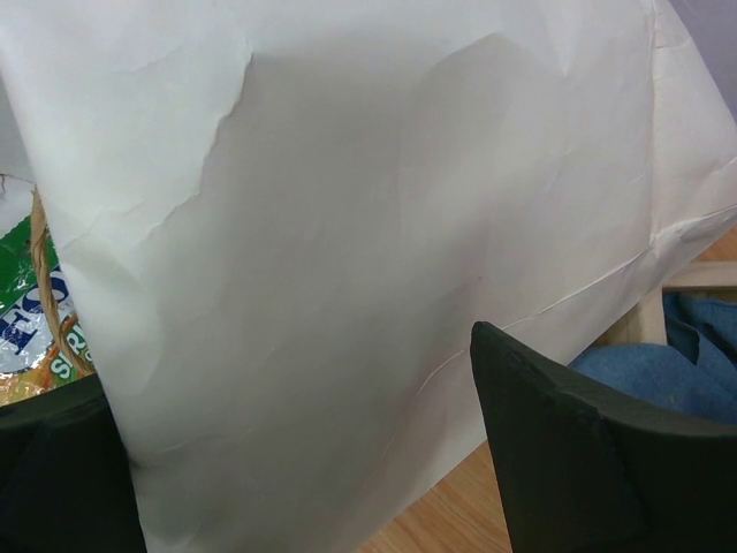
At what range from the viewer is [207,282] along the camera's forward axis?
0.088 m

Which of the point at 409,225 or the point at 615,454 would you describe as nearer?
the point at 615,454

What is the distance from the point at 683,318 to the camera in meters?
0.260

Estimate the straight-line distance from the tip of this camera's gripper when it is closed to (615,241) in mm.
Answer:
110

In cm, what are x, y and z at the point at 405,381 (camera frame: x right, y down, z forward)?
(1.3, 3.4, 13.9)

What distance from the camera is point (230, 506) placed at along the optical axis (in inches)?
4.22

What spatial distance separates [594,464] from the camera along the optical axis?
0.071 metres

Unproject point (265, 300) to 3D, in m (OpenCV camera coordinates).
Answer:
(-0.021, 0.006, 0.097)

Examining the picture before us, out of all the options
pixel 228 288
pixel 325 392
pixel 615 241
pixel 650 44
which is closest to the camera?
pixel 228 288

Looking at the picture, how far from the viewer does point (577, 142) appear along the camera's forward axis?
147 millimetres

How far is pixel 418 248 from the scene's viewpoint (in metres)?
0.120

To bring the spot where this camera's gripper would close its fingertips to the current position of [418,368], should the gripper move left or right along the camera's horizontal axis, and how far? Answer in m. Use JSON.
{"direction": "right", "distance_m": 0.023}

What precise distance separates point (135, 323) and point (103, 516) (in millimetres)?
36

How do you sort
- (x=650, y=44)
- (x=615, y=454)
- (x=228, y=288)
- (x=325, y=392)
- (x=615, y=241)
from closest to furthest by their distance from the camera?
(x=615, y=454) < (x=228, y=288) < (x=325, y=392) < (x=650, y=44) < (x=615, y=241)

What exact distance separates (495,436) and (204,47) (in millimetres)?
116

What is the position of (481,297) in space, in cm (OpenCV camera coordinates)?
(3.9, 0.8, 14.9)

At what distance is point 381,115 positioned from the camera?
0.340 feet

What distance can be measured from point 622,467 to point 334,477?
8.9 centimetres

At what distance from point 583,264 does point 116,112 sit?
0.158 meters

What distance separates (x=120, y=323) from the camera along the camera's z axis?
0.082 m

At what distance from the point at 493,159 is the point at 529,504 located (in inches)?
3.52

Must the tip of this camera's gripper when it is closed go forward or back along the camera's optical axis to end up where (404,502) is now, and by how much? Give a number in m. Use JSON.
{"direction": "forward", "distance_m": 0.027}

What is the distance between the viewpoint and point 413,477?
17.3 cm

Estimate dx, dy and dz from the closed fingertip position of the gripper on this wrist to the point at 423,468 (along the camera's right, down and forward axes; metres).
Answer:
(0.029, 0.057, 0.026)

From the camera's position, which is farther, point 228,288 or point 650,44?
point 650,44

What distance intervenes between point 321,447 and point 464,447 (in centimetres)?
9.3

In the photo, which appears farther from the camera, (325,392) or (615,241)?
(615,241)
